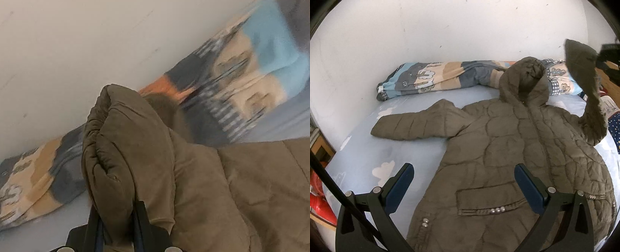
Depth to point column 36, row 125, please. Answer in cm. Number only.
109.2
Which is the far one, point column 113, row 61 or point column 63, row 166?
point column 113, row 61
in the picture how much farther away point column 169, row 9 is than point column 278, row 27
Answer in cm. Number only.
38.2
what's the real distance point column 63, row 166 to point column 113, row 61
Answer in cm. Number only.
52.8
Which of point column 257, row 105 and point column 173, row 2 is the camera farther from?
point column 173, row 2
